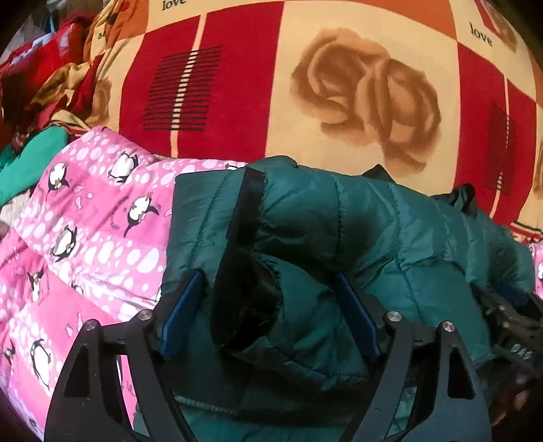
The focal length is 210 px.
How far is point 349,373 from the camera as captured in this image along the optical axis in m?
0.072

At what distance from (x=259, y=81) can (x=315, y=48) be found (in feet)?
0.276

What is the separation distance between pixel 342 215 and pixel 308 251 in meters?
0.027

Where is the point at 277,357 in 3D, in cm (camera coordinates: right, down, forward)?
(0.4, 5.4, 7.2)

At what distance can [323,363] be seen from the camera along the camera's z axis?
0.076 m

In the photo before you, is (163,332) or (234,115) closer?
(163,332)

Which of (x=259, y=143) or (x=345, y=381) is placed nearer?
(x=345, y=381)

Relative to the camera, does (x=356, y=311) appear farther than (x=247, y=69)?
No

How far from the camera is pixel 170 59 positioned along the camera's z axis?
0.228 m

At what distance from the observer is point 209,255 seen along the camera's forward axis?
10.8cm

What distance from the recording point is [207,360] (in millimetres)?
80

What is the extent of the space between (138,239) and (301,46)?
28.3cm

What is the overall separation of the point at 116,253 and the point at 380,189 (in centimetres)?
22.1

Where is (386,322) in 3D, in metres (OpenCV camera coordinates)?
(0.045, 0.038, 0.065)

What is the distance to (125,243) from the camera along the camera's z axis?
0.534ft

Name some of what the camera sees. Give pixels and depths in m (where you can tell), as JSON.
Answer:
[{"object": "pink penguin blanket", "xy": [85, 238]}, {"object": "big rose blanket", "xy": [339, 85], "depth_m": 0.197}]

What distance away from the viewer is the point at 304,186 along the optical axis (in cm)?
10.7

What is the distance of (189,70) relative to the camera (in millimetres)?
230
